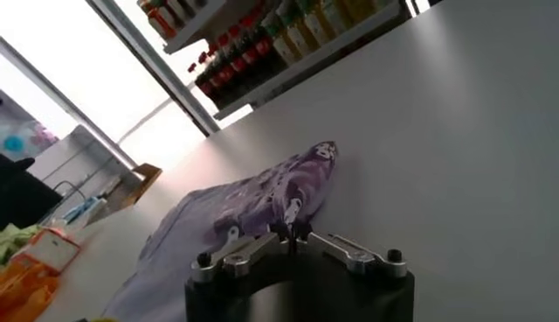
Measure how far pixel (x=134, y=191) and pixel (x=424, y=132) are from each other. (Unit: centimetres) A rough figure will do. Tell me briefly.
Estimated: 328 cm.
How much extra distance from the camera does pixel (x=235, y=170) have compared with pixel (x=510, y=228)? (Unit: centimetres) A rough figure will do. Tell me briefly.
Depth difference is 31 cm.
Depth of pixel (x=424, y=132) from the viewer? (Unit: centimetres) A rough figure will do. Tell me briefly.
I'd say 24 cm.
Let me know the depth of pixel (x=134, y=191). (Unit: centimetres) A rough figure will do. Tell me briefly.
The camera is 304 cm from pixel (x=134, y=191).
